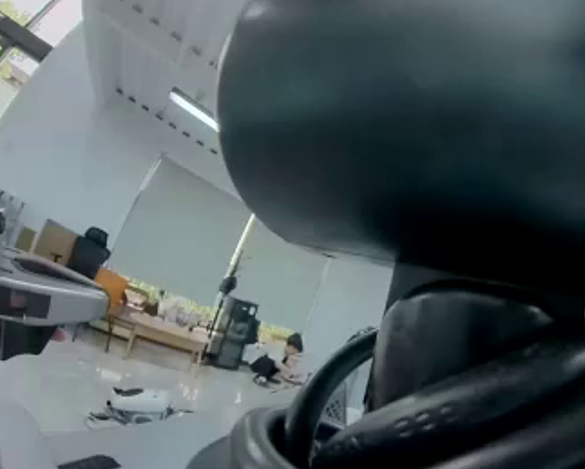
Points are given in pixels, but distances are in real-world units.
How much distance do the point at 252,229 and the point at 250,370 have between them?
7.358 feet

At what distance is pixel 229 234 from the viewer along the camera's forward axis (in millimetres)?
4654

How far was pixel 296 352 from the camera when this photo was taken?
4.325 m

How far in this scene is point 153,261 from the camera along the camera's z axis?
13.666 ft

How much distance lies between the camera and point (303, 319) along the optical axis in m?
5.091

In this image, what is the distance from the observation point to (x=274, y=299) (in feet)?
16.042

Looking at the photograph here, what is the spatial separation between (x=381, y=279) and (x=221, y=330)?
3130 millimetres

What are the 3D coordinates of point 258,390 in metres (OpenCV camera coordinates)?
(-0.555, 1.990, 3.430)

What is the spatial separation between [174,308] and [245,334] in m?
1.110

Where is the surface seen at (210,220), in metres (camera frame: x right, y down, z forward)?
(-1.280, -0.227, 4.542)

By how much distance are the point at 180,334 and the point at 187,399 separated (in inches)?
33.55

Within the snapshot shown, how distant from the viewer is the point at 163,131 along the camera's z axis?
4.154m

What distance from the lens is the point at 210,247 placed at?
4525 millimetres

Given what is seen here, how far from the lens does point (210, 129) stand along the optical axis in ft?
12.292

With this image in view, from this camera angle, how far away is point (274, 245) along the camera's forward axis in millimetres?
4947

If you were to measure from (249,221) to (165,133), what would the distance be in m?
1.845

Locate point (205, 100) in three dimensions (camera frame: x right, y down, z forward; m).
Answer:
(-1.036, -1.467, 3.093)

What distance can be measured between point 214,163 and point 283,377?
3390 mm
